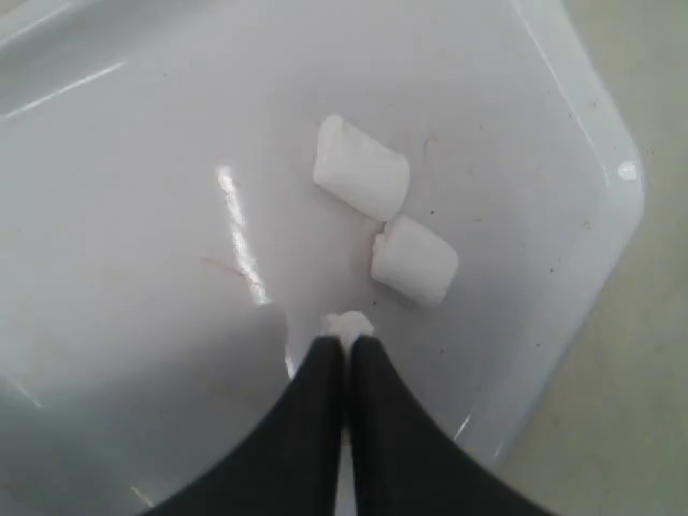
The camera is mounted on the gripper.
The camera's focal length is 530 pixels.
Query: Find the distance between pixel x=455, y=238 and the camera. No need to be exact. Reply in plain English.
Result: In camera coordinates, pixel x=455, y=238 has a depth of 204mm.
Query: What depth does the camera see pixel x=622, y=382 at? No need to be exact. Reply in plain English.
Result: The scene depth at pixel x=622, y=382 is 259mm.
Query: How far is pixel x=131, y=264 from where the picture was taken? No need to be exact. Reply in plain English.
Result: The z-distance from the camera to pixel x=131, y=264 is 140mm.
